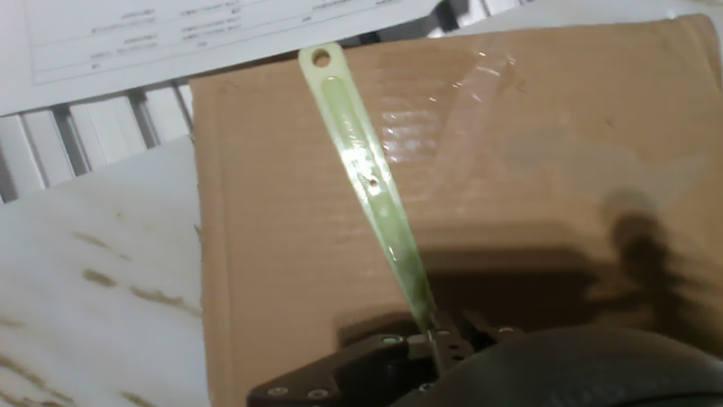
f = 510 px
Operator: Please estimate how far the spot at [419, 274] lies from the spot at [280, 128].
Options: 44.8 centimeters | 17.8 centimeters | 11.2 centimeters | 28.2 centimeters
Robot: 11.2 centimeters
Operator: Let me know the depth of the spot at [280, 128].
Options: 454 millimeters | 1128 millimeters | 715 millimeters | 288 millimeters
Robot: 288 millimeters
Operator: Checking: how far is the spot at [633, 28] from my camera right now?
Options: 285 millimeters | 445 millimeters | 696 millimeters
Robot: 285 millimeters
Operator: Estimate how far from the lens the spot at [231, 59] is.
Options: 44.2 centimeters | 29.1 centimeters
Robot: 29.1 centimeters
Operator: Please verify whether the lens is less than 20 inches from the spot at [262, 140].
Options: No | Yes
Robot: Yes
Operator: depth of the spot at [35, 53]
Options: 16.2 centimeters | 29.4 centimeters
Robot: 29.4 centimeters
